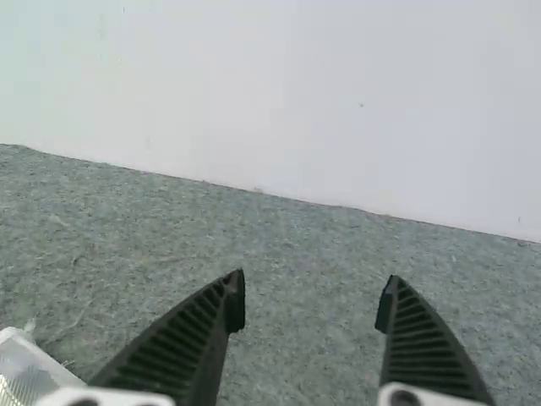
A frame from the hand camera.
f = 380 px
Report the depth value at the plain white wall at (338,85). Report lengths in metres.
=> 0.392 m
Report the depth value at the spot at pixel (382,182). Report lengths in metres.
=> 0.440 m
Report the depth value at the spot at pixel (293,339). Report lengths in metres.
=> 0.283 m
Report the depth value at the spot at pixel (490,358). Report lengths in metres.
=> 0.297 m
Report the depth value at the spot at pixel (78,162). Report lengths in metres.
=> 0.438 m
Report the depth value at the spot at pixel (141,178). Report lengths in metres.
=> 0.430 m
